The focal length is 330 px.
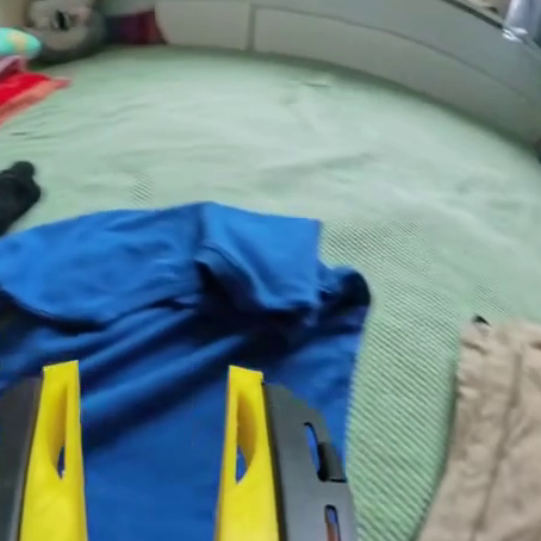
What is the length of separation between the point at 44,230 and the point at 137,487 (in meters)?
0.31

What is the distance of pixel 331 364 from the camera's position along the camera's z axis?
310 mm

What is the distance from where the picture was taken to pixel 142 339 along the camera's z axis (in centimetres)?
28.5

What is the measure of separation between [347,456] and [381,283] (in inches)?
8.56

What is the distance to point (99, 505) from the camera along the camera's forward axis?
0.19 meters

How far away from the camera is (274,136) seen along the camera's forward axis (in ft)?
2.21

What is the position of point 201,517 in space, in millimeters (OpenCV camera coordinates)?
(-42, 182, 200)

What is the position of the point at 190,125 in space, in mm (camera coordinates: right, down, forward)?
(-143, -302, 667)

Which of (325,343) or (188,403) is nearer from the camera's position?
(188,403)

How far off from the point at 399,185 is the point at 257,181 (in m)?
0.27

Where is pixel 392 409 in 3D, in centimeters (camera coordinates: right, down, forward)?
(12.0, 11.8, 29.3)

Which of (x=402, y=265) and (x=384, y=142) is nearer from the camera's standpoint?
(x=402, y=265)

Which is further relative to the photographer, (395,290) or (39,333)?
(395,290)

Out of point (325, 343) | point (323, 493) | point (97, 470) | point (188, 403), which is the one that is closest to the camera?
point (323, 493)

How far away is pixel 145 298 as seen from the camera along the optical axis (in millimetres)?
317

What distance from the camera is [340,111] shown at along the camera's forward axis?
0.88 meters

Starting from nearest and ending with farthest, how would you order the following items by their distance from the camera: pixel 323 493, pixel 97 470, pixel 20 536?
1. pixel 20 536
2. pixel 323 493
3. pixel 97 470

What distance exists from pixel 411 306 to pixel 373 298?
0.05 metres

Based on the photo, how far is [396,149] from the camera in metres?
0.75

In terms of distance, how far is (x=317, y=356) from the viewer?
313 millimetres

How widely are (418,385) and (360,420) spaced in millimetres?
80

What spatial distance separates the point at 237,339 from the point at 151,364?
0.08m

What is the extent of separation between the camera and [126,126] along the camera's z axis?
64.9 centimetres
